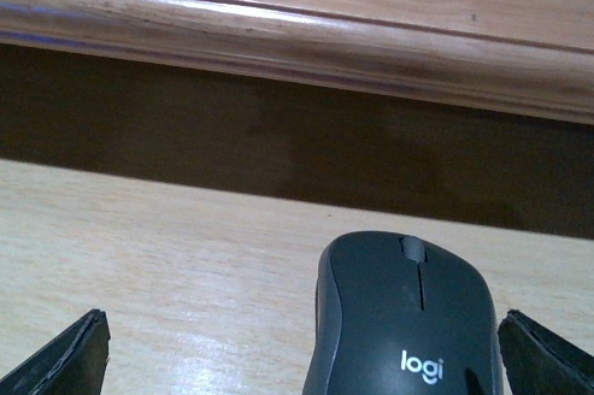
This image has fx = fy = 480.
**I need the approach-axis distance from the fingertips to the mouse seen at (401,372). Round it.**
1 centimeter

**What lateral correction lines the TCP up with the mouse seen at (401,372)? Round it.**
3 centimeters to the right

